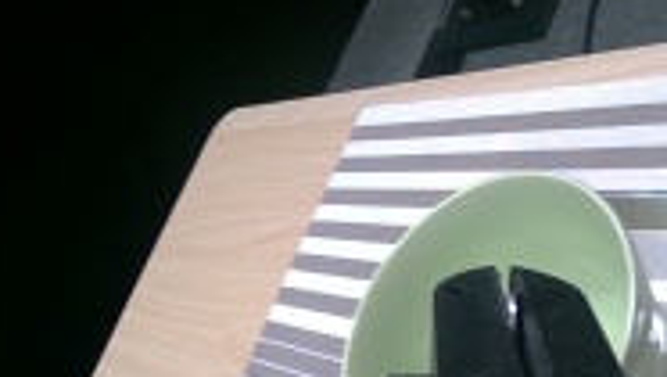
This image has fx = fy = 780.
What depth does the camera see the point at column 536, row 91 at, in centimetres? I'd estimate 40.3 cm.
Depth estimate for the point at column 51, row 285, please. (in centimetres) 118.6 cm, roughly.
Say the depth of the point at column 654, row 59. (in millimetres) Looks like 354 mm.
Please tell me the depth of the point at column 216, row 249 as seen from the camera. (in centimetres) Roughly 56.4 cm.
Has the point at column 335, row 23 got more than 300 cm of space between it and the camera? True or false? False.
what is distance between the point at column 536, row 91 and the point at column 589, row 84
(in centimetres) 3.3 cm or so.
